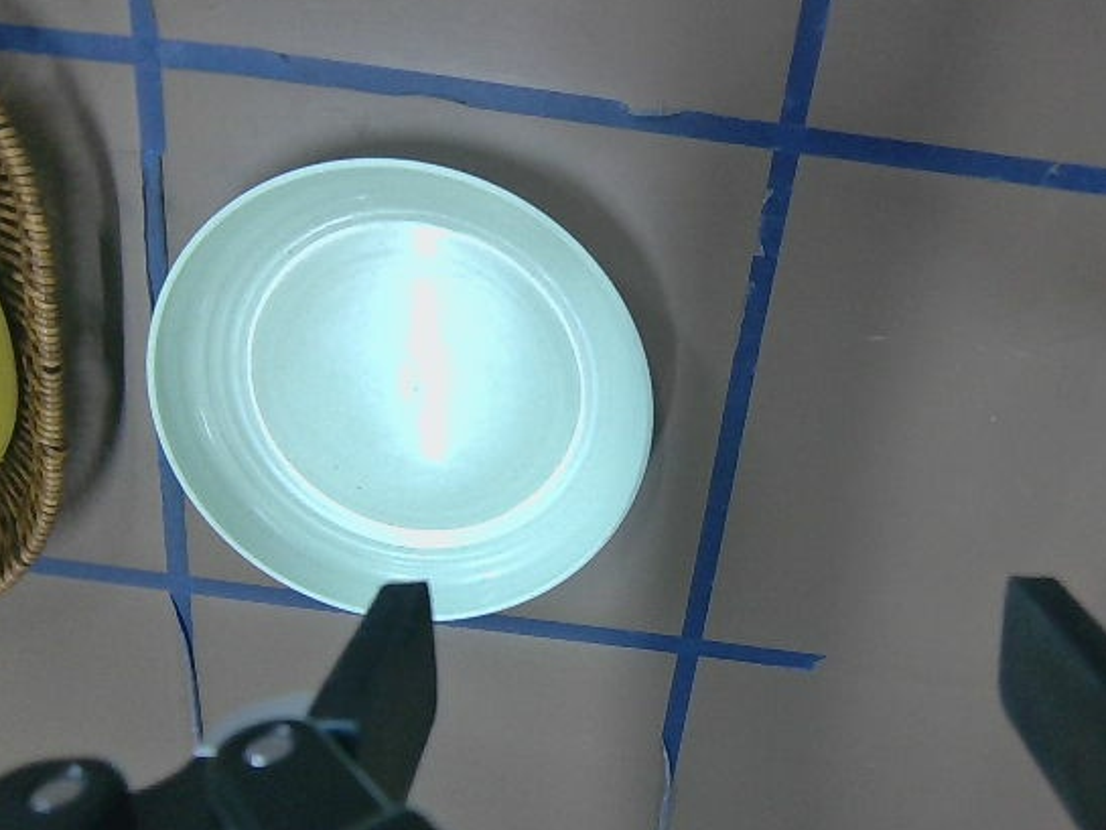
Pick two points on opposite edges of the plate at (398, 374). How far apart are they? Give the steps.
Actual size ≈ 19.5 cm
Edges: (149, 364), (650, 409)
Size in the image = √((650 - 149)² + (409 - 364)²) = 503 px
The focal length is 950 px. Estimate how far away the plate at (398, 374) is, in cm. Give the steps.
Distance from the camera = focal length · actual size / size in the image = 950 · 19.5 / 503 = 36.8 cm
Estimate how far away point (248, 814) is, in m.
0.088
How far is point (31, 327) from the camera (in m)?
0.353
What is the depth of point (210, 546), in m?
0.427
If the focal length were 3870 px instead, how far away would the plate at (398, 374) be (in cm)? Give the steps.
Distance from the camera = focal length · actual size / size in the image = 3870 · 19.5 / 503 = 150.0 cm
